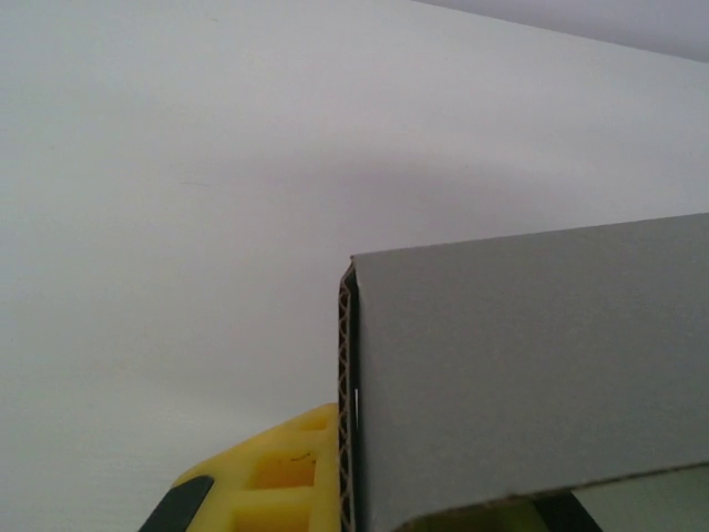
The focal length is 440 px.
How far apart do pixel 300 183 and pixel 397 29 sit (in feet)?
0.686

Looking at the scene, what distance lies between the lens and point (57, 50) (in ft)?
1.010

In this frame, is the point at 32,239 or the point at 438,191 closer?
the point at 32,239

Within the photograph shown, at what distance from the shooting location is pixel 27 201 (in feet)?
0.830

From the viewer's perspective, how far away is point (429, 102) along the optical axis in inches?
14.43

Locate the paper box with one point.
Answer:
[521,377]

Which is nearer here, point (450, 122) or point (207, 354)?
point (207, 354)

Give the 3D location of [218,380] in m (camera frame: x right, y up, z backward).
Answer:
(-0.071, -0.061, -0.231)

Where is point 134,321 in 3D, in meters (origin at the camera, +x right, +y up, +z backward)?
(-0.118, -0.030, -0.235)

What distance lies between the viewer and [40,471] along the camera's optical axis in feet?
0.646

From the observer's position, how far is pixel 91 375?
0.718 ft

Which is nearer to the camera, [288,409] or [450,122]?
[288,409]

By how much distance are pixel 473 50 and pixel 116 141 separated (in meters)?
0.326

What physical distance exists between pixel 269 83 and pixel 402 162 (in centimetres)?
12.1

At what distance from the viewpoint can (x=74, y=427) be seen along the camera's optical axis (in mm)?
207

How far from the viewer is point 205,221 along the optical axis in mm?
272

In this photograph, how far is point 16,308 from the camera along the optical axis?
226 millimetres

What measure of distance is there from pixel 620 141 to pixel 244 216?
1.151 ft
